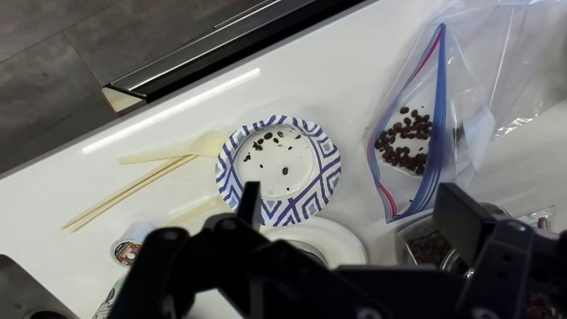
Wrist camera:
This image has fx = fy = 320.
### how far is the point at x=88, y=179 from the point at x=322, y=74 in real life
31.6 cm

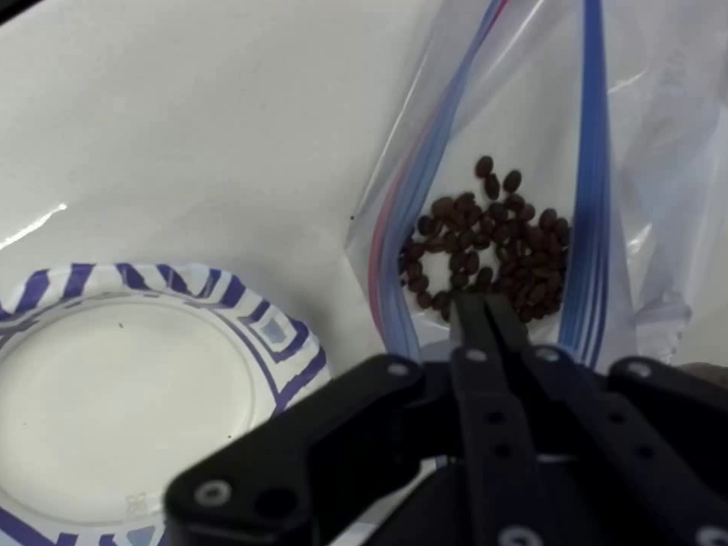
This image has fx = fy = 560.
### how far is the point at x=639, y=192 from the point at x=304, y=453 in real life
24.8 cm

